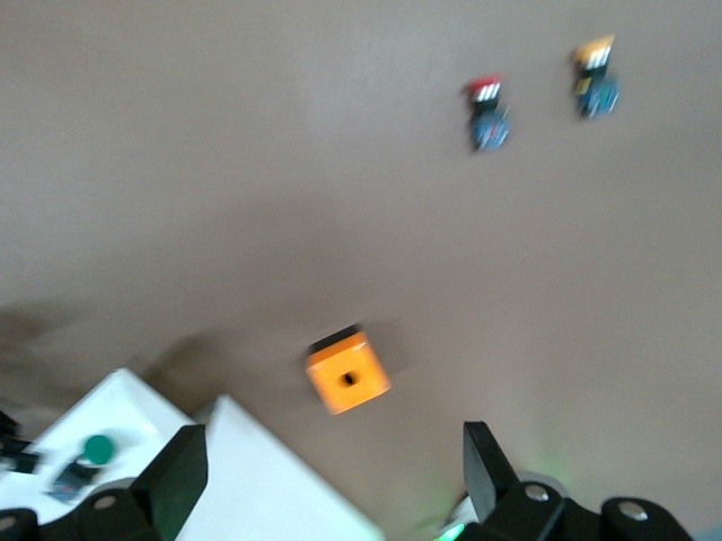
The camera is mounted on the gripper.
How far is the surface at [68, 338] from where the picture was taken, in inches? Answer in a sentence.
Seen from the camera, the surface at [68, 338] lies at a depth of 21.9 inches.
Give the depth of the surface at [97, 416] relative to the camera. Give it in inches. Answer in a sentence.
The z-distance from the camera to the surface at [97, 416] is 19.9 inches.
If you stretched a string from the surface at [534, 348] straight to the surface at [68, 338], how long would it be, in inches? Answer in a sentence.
The real-world distance between the surface at [534, 348] and the surface at [68, 338] is approximately 24.9 inches.
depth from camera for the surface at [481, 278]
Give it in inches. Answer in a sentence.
The scene depth at the surface at [481, 278] is 23.2 inches.
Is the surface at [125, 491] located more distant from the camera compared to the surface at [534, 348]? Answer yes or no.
No.
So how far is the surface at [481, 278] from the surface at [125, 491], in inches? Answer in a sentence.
The distance from the surface at [481, 278] to the surface at [125, 491] is 20.9 inches.
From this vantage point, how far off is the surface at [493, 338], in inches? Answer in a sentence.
From the lens, the surface at [493, 338] is about 24.3 inches away.
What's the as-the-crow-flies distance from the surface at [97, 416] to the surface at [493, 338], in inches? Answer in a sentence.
The distance separating the surface at [97, 416] and the surface at [493, 338] is roughly 20.2 inches.
